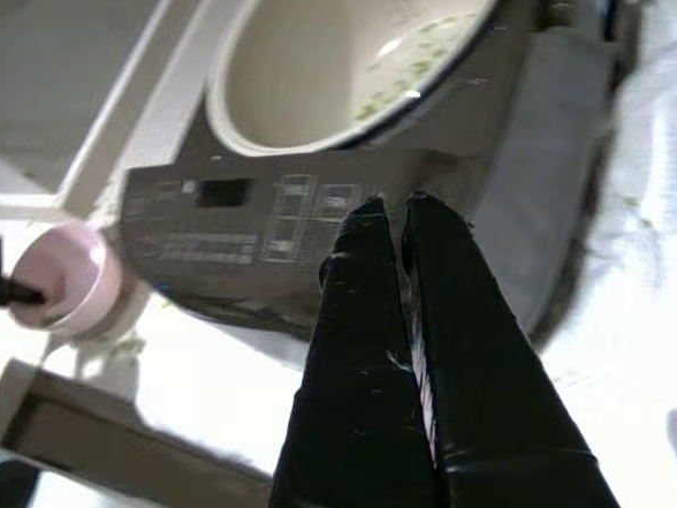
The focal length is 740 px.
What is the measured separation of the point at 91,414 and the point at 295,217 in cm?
49.3

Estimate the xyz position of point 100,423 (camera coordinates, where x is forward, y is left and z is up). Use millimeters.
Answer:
(747, 237, -169)

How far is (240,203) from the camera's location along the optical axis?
0.396 metres

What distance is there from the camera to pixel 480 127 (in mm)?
365

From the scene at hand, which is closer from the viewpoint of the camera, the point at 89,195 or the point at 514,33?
the point at 514,33

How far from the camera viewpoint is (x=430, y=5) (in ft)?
1.925

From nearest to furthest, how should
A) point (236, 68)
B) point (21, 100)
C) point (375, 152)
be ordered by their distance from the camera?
point (375, 152), point (236, 68), point (21, 100)

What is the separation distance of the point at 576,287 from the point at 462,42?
0.178 meters

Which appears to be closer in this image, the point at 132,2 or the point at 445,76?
the point at 445,76

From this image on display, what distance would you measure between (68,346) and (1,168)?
9.17 inches

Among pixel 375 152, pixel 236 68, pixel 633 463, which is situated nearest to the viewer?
pixel 375 152

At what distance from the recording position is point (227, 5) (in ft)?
3.150

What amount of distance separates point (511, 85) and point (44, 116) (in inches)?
26.45

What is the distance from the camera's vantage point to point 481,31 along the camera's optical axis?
1.281 ft

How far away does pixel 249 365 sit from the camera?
624 millimetres

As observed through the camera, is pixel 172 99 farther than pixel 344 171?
Yes

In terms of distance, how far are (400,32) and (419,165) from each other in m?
0.298

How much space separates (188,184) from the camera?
17.11 inches

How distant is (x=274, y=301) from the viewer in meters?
0.367

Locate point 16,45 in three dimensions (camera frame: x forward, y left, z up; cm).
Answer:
(85.3, 36.6, 23.6)

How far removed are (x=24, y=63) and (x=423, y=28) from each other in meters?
0.503

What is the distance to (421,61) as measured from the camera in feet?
1.933

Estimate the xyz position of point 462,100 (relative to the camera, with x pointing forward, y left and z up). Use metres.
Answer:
(0.379, -0.062, 0.077)
